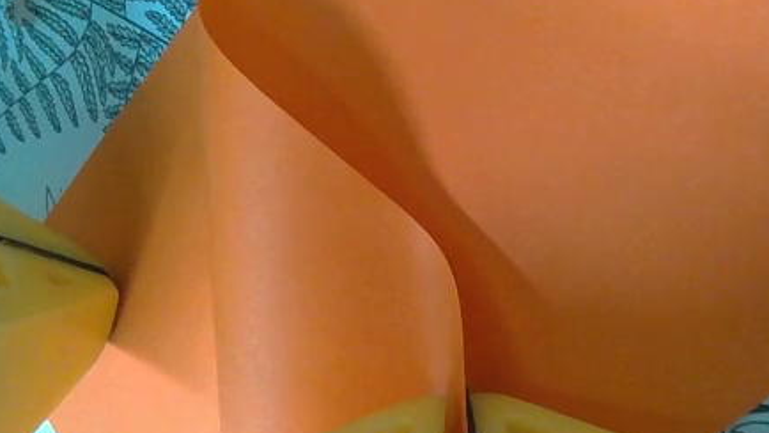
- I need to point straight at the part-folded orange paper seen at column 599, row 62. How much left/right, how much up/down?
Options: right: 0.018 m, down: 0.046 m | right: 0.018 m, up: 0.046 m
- right: 0.018 m, up: 0.046 m
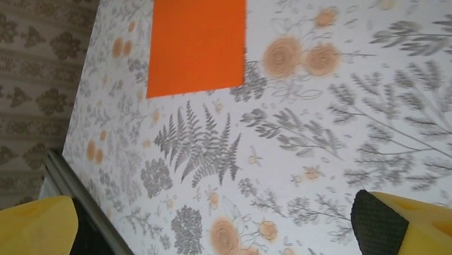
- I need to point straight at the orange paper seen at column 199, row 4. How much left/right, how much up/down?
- left: 0.016 m, up: 0.014 m
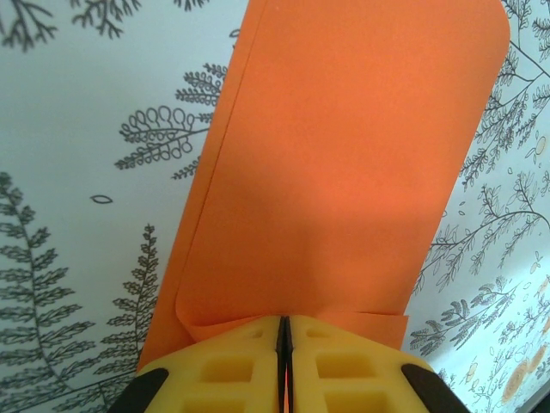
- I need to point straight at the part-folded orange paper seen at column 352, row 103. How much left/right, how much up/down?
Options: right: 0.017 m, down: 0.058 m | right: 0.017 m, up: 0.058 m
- right: 0.017 m, up: 0.058 m
